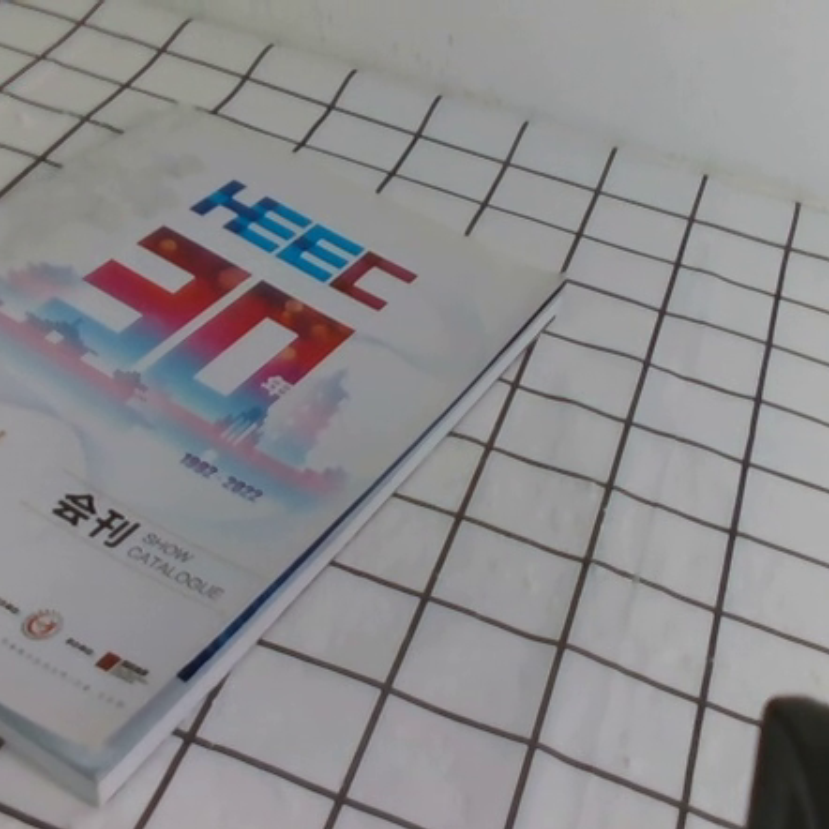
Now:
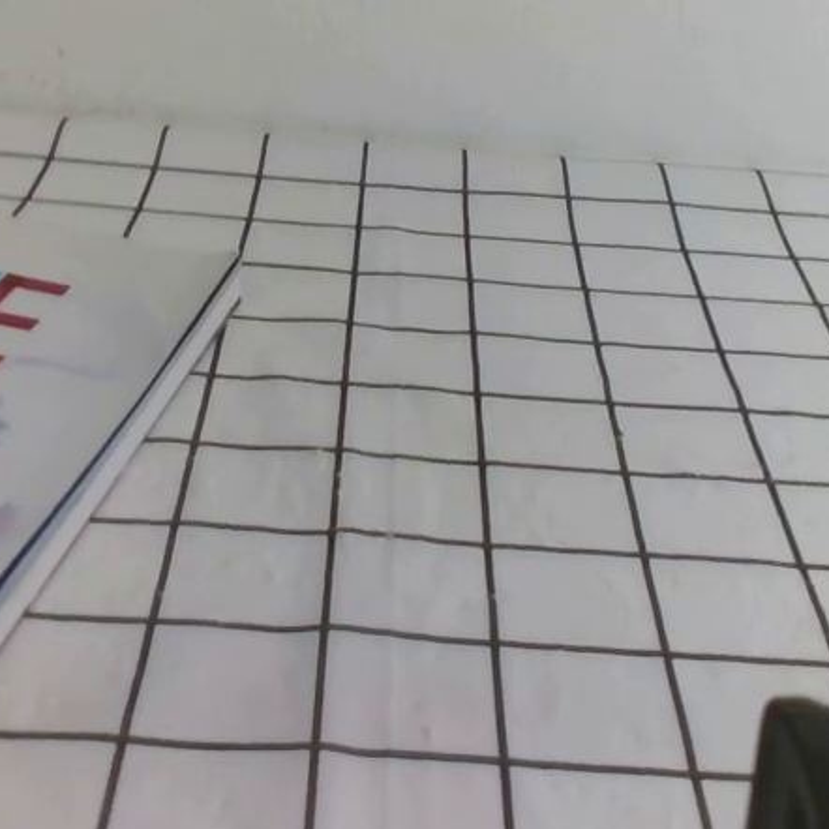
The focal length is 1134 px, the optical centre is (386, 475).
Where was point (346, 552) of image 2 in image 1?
[594, 582]
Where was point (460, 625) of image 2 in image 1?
[676, 677]
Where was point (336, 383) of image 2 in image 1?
[621, 420]
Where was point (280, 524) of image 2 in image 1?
[545, 541]
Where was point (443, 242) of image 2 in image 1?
[753, 298]
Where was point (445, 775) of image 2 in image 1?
[632, 801]
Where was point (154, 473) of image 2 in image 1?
[451, 466]
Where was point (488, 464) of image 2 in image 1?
[738, 534]
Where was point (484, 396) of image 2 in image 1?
[752, 467]
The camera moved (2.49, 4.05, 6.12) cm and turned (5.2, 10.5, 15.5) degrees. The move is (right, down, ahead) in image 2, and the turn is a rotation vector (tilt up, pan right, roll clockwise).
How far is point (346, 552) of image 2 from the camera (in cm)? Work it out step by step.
Same point in image 1: (594, 582)
Lens distortion: small
Corrected for the turn = (594, 582) rotated by (-5.2, -10.5, -15.5) degrees = (422, 652)
Disparity in y = 652 − 552 = 100 px
Pixels from centre = 652 − 475 = 177 px
Depth = (focal length × move down − pixels from centre × move ahead) ÷ disparity = (1134 × 4.05 − 177 × 6.12) ÷ 100 = (4592.7 − 1083.24) ÷ 100 = 3509.46 ÷ 100 = 35.1 cm
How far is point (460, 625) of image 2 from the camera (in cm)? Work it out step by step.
Same point in image 1: (676, 677)
Lens distortion: small
Corrected for the turn = (676, 677) rotated by (-5.2, -10.5, -15.5) degrees = (524, 719)
Disparity in y = 719 − 625 = 94 px
Pixels from centre = 719 − 475 = 244 px
Depth = (focal length × move down − pixels from centre × move ahead) ÷ disparity = (1134 × 4.05 − 244 × 6.12) ÷ 94 = (4592.7 − 1493.28) ÷ 94 = 3099.42 ÷ 94 = 33.0 cm
